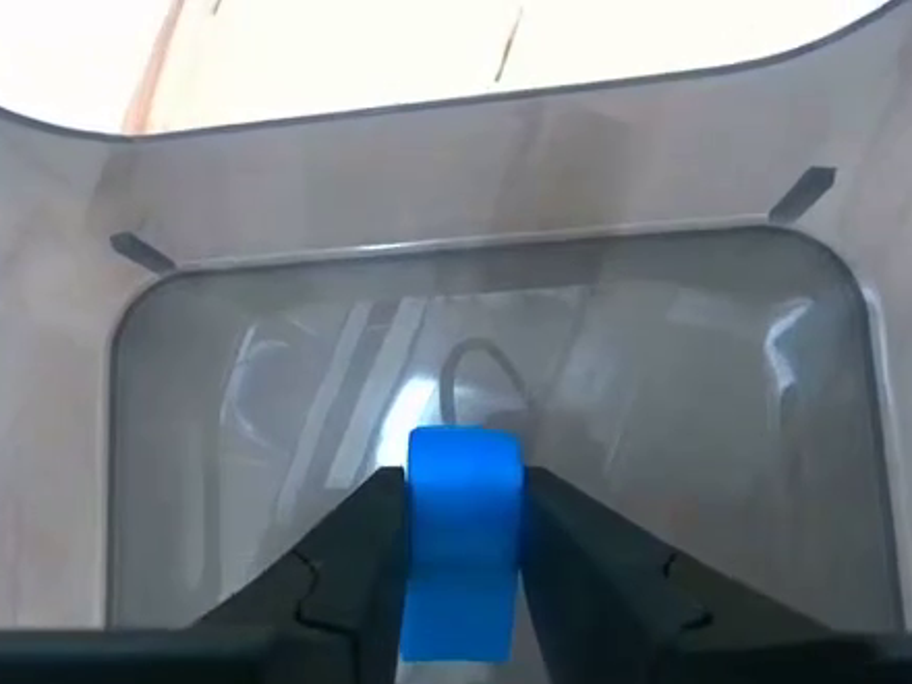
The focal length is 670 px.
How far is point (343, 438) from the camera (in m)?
0.158
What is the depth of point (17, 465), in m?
0.138
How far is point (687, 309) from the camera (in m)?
0.148
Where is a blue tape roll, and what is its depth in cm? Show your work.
Position in the image: (461, 531)
Opposite edges: (458, 661), (467, 427)
Size in pixels = √((467 − 458)² + (661 − 427)²) = 234 px
Real size ≈ 3.8 cm
Distance = focal length × real size / size in pixels = 670 × 3.8 / 234 = 10.9 cm
